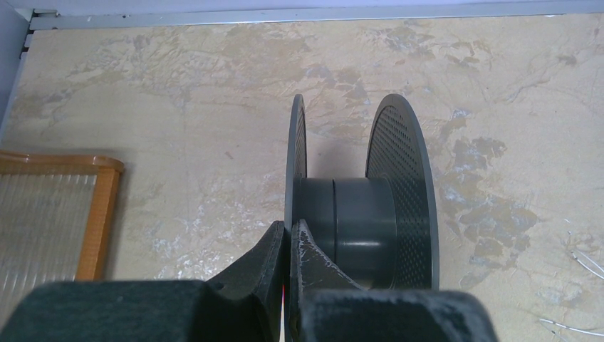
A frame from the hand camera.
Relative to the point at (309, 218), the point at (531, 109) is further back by 7.0 inches.
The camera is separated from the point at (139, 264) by 12.7 inches.
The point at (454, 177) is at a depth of 13.4 inches.
